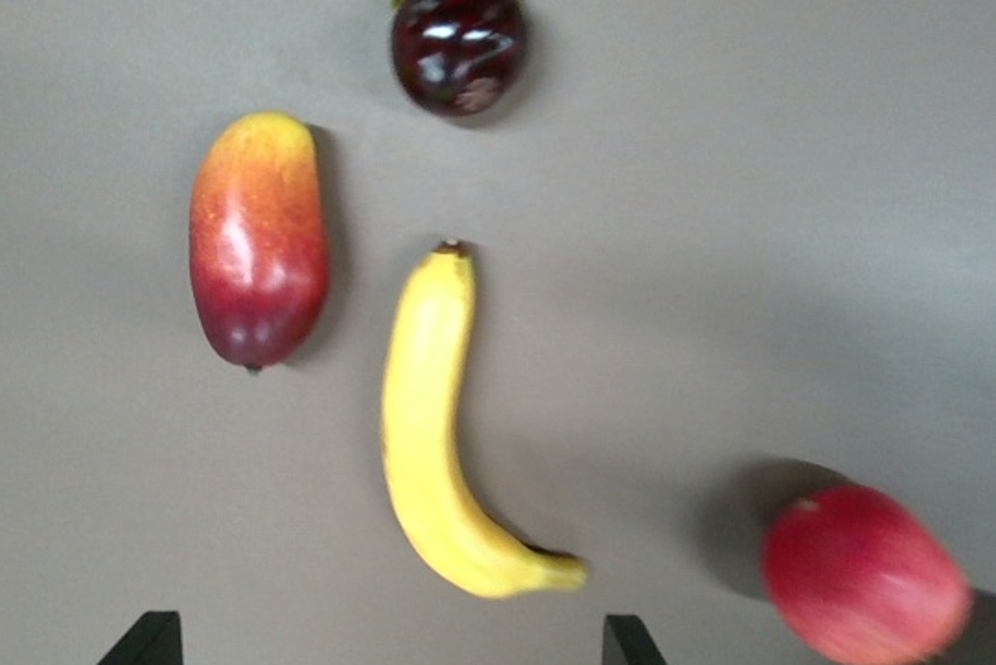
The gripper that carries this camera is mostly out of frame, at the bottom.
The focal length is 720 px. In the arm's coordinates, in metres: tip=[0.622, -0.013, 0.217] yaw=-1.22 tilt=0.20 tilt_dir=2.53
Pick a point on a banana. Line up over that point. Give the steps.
Banana: at (453, 535)
Where the gripper would land: (487, 413)
Error right in the image ≈ -0.014 m
Error up in the image ≈ -0.056 m
Image right, in the arm's axes = (cos(yaw), sin(yaw)) = (cos(-1.22), sin(-1.22)) = (0.344, -0.939)
Image up, in the arm's axes = (-sin(yaw), cos(yaw)) = (0.939, 0.344)
Move = error right × image right + error up × image up = -0.014 × (0.344, -0.939) + (-0.056) × (0.939, 0.344) = (-0.057, -0.006) m
Goal = tip + move = (0.622, -0.013) + (-0.057, -0.006) = (0.565, -0.019) m
Length of the move = √((-0.057)² + (-0.006)²) = 0.057 m
Lined up already (within 0.02 m)? 0.057 ≥ 0.02, so no
